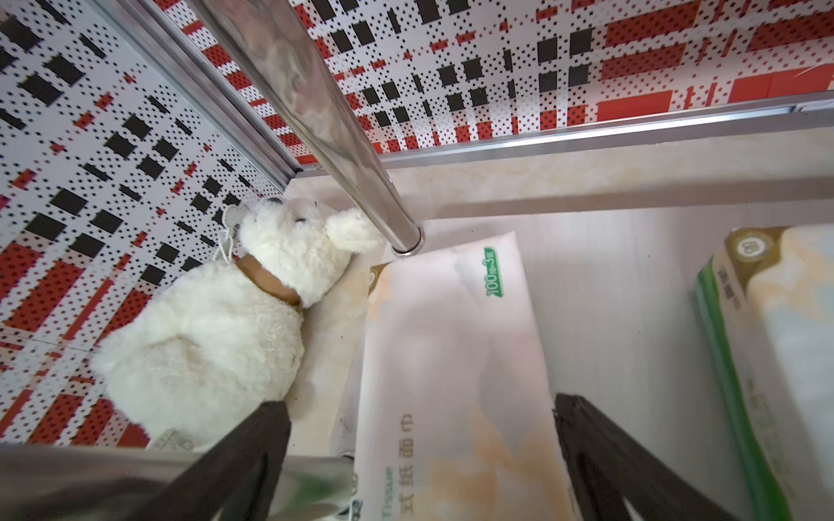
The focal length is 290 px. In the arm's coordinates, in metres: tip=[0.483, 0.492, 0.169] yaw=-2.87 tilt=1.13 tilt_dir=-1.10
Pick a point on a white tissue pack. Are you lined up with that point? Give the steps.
White tissue pack: at (458, 453)
Going straight down, the gripper lands at: (444, 433)
Error right in the picture ≈ 0.004 m
Error up in the picture ≈ -0.006 m
Picture right, in the arm's axes = (cos(yaw), sin(yaw)) = (cos(-2.87), sin(-2.87)) = (-0.963, -0.268)
Picture up, in the arm's axes = (-sin(yaw), cos(yaw)) = (0.268, -0.963)
Move = error right × picture right + error up × picture up = 0.004 × (-0.963, -0.268) + (-0.006) × (0.268, -0.963) = (-0.005, 0.005) m
Goal = tip + move = (0.483, 0.492) + (-0.005, 0.005) = (0.478, 0.497) m
Distance to move = √((-0.005)² + 0.005²) = 0.007 m
Lined up (within 0.02 m)? 0.007 < 0.02, so yes
